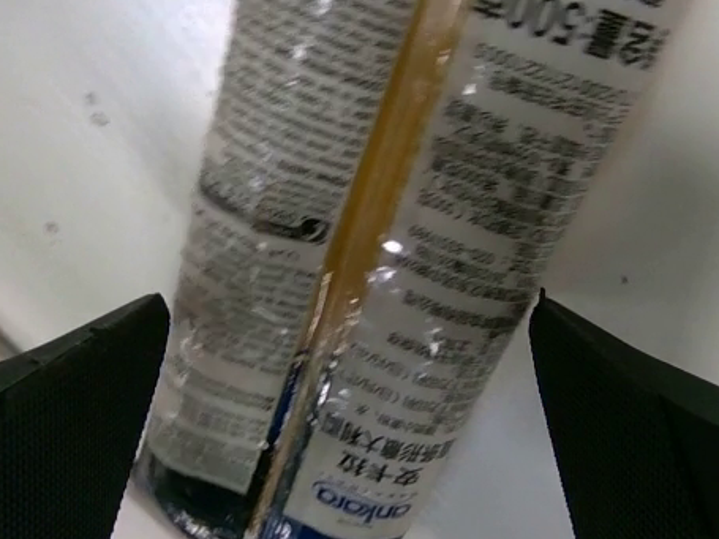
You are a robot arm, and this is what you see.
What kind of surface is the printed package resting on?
A plain, light-coloured surface
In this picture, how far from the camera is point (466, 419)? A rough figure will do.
approximately 0.18 meters
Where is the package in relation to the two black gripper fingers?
Between the two fingers
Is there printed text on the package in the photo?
Yes, the package is covered in printed text.
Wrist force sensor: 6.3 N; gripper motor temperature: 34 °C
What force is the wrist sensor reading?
The wrist force sensor reads 6.3 N.
